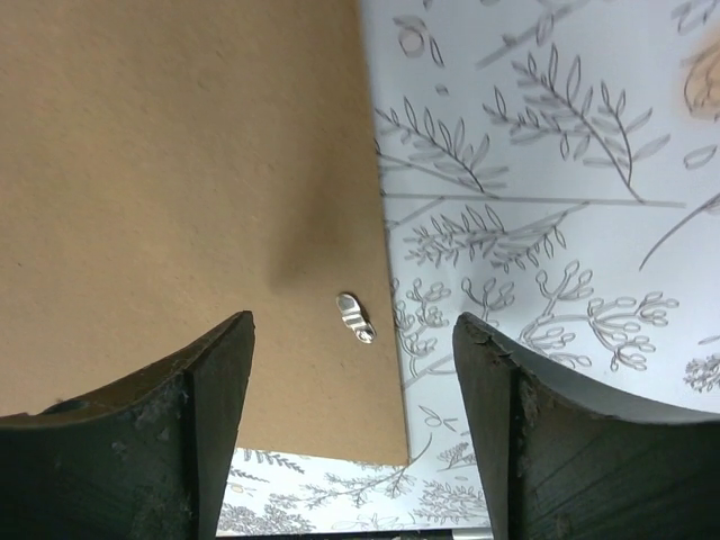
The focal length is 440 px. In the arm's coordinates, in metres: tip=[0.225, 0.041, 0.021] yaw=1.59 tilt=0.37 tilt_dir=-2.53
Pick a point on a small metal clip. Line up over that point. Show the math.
Small metal clip: pixel (351, 309)
Spot straight below the gripper: (358, 302)
Offset right in the picture ≈ -0.002 m
Offset up in the picture ≈ -0.004 m
Picture right, in the arm's axes = (cos(yaw), sin(yaw)) = (cos(1.59), sin(1.59)) = (-0.019, 1.000)
Picture up, in the arm's axes = (-sin(yaw), cos(yaw)) = (-1.000, -0.019)
Move = offset right × picture right + offset up × picture up = -0.002 × (-0.019, 1.000) + (-0.004) × (-1.000, -0.019) = (0.004, -0.002) m
New position = tip + move = (0.225, 0.041) + (0.004, -0.002) = (0.229, 0.039) m
Length of the move = √(0.004² + (-0.002)²) = 0.004 m
Lined up before moving (within 0.02 m)? 0.004 < 0.02, so yes
